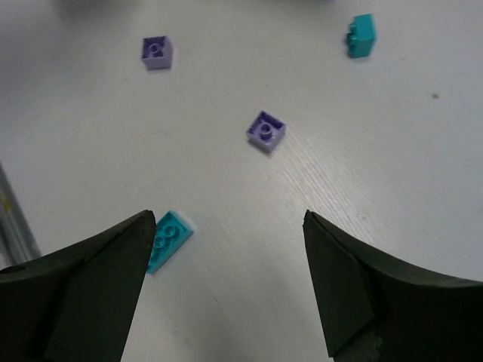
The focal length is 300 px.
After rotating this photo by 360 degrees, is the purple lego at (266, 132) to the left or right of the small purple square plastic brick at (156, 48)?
right
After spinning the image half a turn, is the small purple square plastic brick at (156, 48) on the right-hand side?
yes
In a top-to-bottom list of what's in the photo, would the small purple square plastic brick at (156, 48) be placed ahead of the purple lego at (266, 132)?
yes
